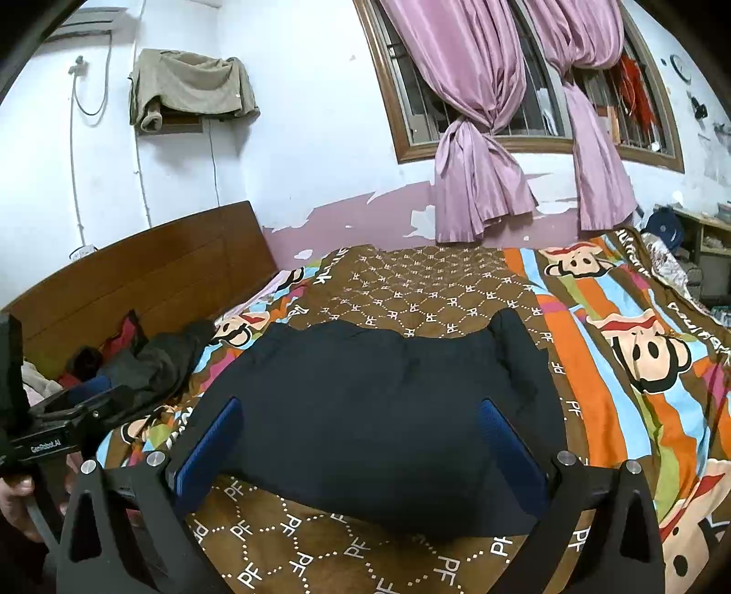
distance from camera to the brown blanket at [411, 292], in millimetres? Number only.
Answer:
818
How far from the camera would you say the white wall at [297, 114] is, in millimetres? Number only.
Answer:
1169
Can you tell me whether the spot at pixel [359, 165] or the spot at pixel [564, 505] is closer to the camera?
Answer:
spot at pixel [564, 505]
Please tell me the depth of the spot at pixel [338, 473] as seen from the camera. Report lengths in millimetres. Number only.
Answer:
258
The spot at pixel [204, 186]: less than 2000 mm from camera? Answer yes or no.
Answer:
Yes
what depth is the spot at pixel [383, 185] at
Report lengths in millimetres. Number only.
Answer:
1251
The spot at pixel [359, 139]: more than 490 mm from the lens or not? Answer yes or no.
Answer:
Yes
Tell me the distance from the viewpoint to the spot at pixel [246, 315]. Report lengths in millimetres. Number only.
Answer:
1024
